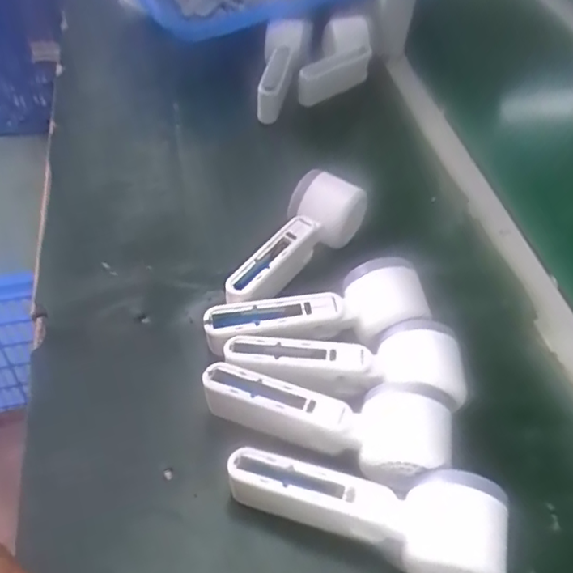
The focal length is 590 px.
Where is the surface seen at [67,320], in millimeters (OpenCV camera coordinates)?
(-166, 26, 447)

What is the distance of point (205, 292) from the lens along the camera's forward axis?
472 millimetres

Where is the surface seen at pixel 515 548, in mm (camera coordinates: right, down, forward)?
(145, 166, 372)

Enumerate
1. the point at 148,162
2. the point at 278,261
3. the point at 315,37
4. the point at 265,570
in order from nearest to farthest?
the point at 265,570
the point at 278,261
the point at 148,162
the point at 315,37

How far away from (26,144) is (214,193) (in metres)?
0.760

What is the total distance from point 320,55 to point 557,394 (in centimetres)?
42.9

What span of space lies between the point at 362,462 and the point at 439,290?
0.634 ft

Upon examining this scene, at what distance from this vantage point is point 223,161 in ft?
1.956

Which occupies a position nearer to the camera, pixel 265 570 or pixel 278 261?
pixel 265 570

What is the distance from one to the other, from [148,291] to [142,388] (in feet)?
0.306

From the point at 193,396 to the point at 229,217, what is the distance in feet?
0.673

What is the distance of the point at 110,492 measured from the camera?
1.236 feet

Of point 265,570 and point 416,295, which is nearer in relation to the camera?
point 265,570

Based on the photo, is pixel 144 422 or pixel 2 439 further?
pixel 2 439

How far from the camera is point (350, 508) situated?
34.1 cm

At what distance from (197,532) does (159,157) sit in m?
0.331

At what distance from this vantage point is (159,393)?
41.5 cm

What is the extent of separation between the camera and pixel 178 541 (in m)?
0.361

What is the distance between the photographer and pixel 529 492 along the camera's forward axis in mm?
396

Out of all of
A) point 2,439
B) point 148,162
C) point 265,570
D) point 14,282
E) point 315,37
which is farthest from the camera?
point 2,439

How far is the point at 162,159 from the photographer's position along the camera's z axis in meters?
0.544

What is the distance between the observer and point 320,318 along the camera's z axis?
424 millimetres

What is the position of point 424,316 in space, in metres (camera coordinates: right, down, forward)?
(0.100, 0.022, 0.424)
